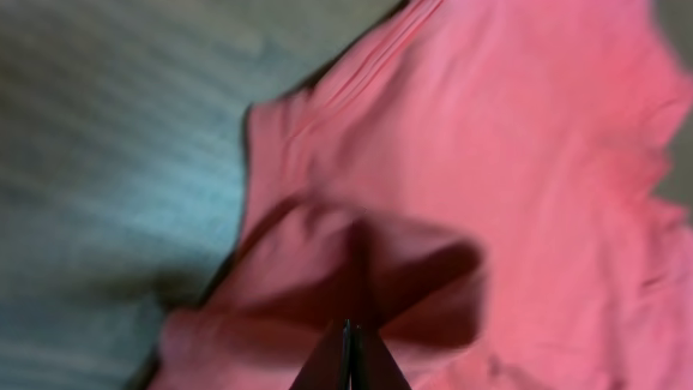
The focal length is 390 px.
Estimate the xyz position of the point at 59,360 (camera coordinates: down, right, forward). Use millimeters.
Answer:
(50, -86, 117)

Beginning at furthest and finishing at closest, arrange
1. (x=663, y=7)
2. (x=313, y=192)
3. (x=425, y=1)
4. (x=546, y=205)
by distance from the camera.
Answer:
(x=663, y=7) > (x=546, y=205) > (x=425, y=1) > (x=313, y=192)

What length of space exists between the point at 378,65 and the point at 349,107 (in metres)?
0.026

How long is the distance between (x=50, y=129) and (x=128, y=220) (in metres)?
0.034

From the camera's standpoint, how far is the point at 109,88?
0.123 m

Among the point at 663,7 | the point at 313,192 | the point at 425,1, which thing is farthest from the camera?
the point at 663,7

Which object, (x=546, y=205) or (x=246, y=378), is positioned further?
(x=546, y=205)

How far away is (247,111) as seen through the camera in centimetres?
14.6

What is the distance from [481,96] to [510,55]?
0.037 meters

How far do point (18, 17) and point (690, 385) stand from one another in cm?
58.9

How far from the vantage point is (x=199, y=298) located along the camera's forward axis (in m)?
0.138

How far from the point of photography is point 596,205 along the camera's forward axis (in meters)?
0.284

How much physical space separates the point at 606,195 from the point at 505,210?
0.405 feet

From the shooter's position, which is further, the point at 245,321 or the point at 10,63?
the point at 245,321

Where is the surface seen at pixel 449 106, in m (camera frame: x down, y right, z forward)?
(-0.046, 0.053, 0.201)

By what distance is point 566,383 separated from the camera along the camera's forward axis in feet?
0.878

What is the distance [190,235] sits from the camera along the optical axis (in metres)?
0.136

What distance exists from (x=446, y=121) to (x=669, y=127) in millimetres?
290

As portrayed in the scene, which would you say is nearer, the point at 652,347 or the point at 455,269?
the point at 455,269

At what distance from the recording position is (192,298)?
0.136 m

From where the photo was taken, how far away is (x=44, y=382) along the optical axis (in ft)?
0.377

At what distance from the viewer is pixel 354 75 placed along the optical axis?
168 millimetres

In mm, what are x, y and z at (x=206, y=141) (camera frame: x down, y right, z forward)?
(-19, -49, 138)
